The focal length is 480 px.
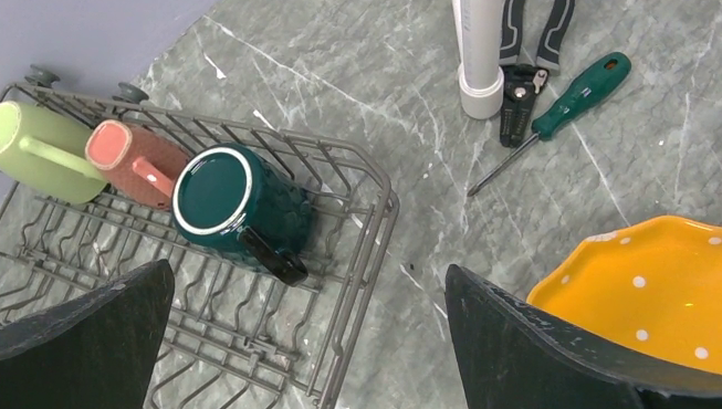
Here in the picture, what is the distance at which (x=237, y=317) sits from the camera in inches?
16.17

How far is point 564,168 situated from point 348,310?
206mm

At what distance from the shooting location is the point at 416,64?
460 millimetres

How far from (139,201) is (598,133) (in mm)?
404

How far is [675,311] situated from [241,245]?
0.290m

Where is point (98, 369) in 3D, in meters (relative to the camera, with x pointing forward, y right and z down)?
(0.097, -0.056, 0.036)

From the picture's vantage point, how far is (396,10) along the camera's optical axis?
1.602 ft

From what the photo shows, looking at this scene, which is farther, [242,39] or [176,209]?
[242,39]

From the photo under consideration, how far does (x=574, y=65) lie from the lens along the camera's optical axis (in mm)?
421

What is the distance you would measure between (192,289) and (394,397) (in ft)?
0.686

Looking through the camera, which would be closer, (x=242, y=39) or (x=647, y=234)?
(x=647, y=234)

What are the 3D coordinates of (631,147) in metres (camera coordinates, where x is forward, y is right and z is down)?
(0.385, 0.209, -0.044)

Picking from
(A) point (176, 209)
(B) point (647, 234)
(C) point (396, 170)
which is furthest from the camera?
(C) point (396, 170)

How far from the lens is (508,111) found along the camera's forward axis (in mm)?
414

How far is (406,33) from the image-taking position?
1.561ft

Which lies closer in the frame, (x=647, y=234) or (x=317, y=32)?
(x=647, y=234)

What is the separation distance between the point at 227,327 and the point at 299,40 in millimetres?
303

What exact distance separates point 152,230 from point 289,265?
0.201 metres

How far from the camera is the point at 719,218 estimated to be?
0.353m

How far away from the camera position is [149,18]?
52.0cm

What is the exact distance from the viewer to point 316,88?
48.0cm

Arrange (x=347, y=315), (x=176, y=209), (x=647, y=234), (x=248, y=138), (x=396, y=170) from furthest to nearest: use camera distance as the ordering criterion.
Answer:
(x=248, y=138) > (x=396, y=170) > (x=347, y=315) > (x=176, y=209) > (x=647, y=234)

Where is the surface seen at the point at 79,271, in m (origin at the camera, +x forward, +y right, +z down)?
(0.471, -0.293, 0.069)
